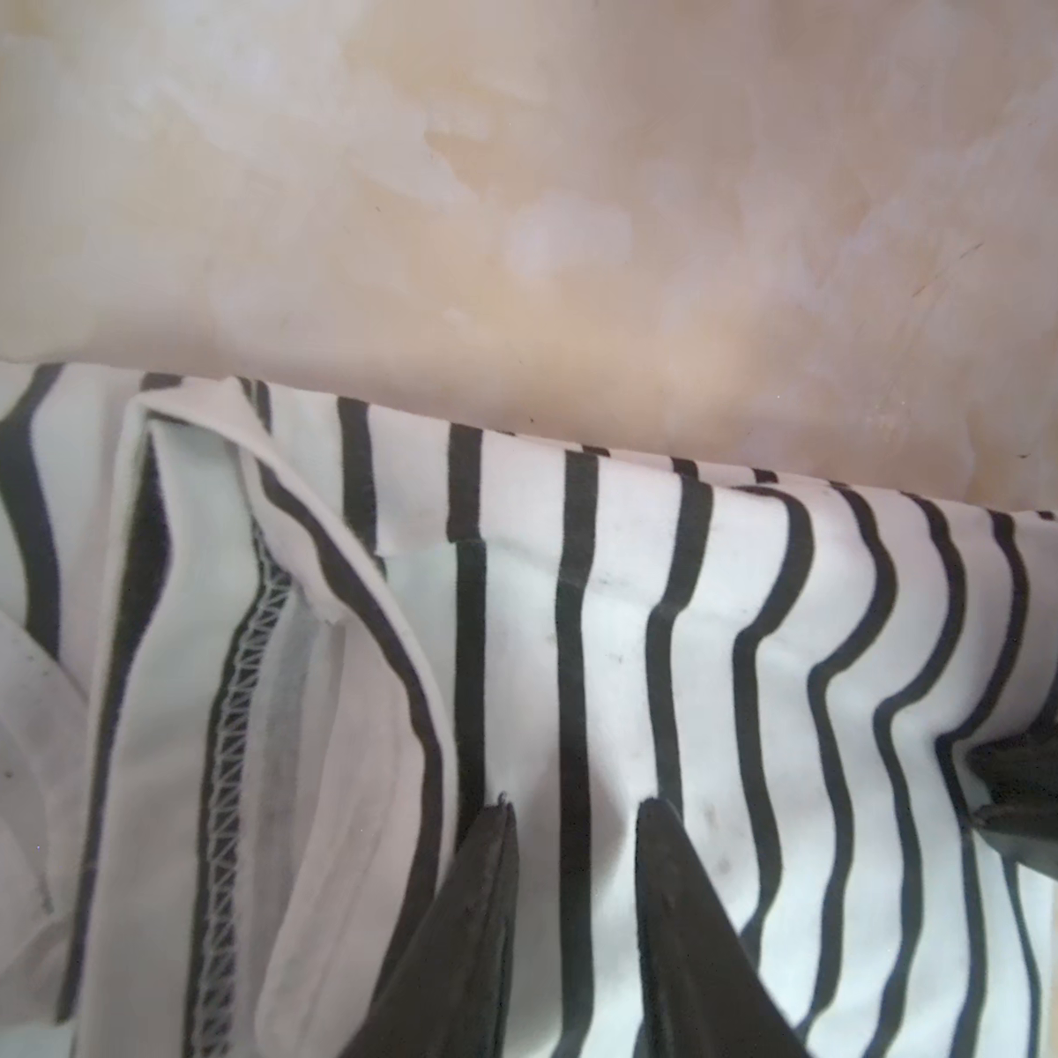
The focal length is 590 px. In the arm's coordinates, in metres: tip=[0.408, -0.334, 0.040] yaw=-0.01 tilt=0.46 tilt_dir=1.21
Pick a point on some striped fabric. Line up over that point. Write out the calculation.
Striped fabric: pixel (152, 648)
Where the gripper would land: (553, 823)
Gap right in the picture ~ -0.060 m
Gap up in the picture ~ 0.032 m
Picture right, in the arm's axes = (cos(yaw), sin(yaw)) = (cos(-0.01), sin(-0.01)) = (1.000, -0.010)
Picture up, in the arm's axes = (-sin(yaw), cos(yaw)) = (0.010, 1.000)
Move = gap right * picture right + gap up * picture up = -0.060 * (1.000, -0.010) + 0.032 * (0.010, 1.000) = (-0.060, 0.033) m
Goal = tip + move = (0.408, -0.334) + (-0.060, 0.033) = (0.348, -0.301) m
Length of the move = sqrt((-0.060)**2 + 0.033**2) = 0.068 m
Lined up before moving (within 0.02 m)? 0.068 >= 0.02, so no
